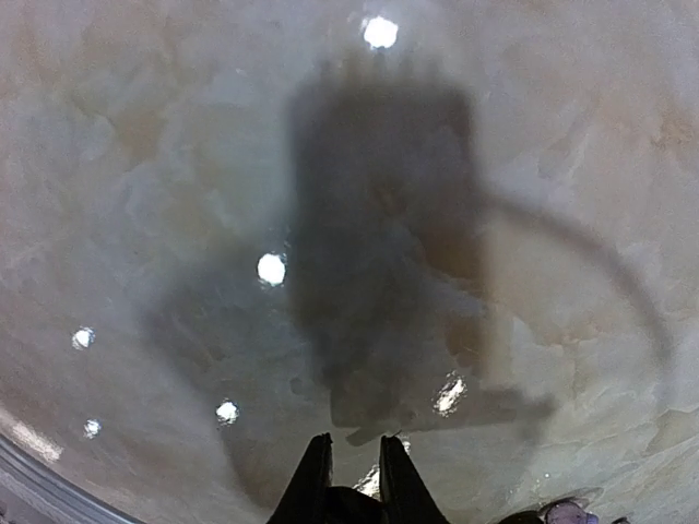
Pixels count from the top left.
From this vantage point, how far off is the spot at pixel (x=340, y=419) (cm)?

10.1

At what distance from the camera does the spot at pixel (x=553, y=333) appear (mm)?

85

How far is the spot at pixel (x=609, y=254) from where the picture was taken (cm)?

7.5

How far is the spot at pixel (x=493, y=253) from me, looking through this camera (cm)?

7.7

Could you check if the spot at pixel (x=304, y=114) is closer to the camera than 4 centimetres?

no

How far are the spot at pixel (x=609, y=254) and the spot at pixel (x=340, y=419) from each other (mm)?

85

